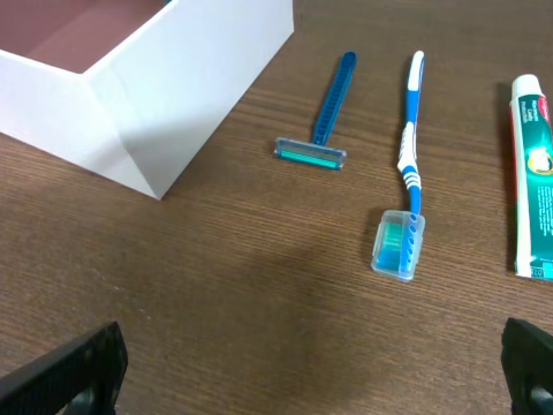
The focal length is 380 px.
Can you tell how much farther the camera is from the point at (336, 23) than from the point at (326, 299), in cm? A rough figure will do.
13 centimetres
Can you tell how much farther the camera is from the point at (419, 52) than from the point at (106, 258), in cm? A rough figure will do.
6 centimetres
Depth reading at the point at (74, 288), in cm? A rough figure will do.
21 centimetres
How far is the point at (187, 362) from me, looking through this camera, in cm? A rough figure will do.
18 centimetres
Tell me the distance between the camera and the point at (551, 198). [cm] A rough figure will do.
19 centimetres
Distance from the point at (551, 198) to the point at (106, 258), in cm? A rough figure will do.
25 centimetres
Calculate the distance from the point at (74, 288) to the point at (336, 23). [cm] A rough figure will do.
28 centimetres
